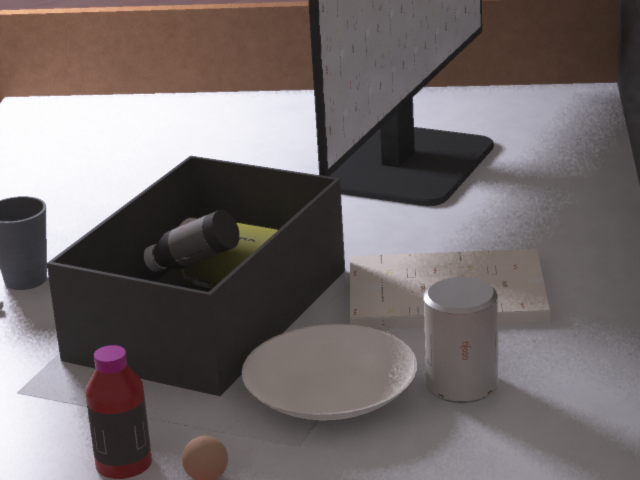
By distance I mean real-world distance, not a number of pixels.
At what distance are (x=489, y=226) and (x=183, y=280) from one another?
386 millimetres

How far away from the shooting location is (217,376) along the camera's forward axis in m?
1.734

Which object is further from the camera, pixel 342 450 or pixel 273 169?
pixel 273 169

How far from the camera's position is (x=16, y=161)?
233.2 centimetres

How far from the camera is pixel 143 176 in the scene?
226.2 centimetres

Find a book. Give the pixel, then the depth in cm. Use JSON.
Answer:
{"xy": [407, 277], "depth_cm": 192.7}

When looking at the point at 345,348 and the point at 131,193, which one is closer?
the point at 345,348

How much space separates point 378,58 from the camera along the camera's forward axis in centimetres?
207.2

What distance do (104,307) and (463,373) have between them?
384mm

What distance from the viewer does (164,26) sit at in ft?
8.159

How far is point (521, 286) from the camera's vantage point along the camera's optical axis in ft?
6.208

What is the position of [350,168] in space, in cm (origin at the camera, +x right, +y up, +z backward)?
(4.0, 9.5, -222.3)

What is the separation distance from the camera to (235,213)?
201.3cm

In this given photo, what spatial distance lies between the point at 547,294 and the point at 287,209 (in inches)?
12.60

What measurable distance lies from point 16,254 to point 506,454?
65.9 centimetres

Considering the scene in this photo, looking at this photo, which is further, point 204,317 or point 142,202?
point 142,202

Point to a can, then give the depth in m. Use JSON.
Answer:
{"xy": [461, 339], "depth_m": 1.670}

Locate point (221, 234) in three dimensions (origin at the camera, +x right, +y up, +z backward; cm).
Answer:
(-10.8, 0.6, -184.3)

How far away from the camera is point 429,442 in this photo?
5.400ft
